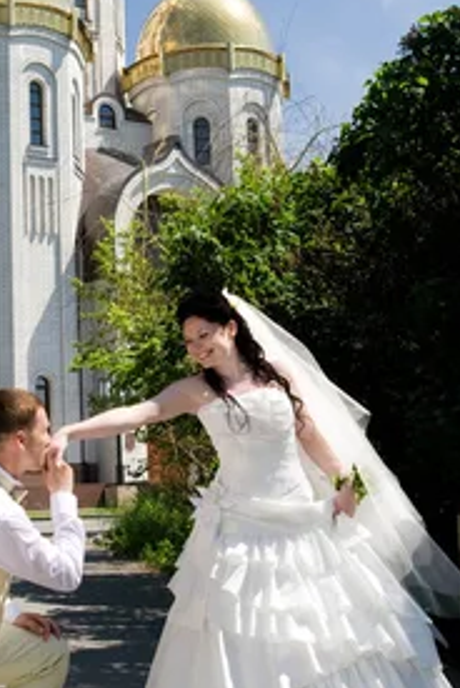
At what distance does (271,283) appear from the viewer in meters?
12.9

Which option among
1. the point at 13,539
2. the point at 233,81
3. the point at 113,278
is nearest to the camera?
the point at 13,539

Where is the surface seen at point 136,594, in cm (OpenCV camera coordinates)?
(-96, 253, 1393)

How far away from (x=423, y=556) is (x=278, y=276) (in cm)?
763

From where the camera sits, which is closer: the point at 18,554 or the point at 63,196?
the point at 18,554

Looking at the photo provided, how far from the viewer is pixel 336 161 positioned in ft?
33.3

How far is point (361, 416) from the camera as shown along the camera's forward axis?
6.06 metres

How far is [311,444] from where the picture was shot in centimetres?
551

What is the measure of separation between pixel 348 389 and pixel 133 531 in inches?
323

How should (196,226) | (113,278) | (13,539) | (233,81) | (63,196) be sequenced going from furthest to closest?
(233,81)
(63,196)
(113,278)
(196,226)
(13,539)

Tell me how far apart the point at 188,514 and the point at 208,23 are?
3310 cm

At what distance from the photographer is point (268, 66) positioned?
160 feet

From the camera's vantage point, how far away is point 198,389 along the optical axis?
5.37 meters

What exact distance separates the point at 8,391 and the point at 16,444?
0.21 m

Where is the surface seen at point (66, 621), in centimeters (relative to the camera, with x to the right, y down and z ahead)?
(-140, 235, 1167)

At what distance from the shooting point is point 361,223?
12.1m

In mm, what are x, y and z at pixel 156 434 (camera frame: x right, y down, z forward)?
(-898, 1079, 16397)

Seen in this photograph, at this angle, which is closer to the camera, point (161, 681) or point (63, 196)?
point (161, 681)

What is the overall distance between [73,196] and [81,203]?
1.64 metres

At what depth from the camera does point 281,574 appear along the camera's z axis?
16.9 ft

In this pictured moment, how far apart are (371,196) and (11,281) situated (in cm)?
2872

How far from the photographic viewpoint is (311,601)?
201 inches

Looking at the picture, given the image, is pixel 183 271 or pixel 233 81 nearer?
pixel 183 271
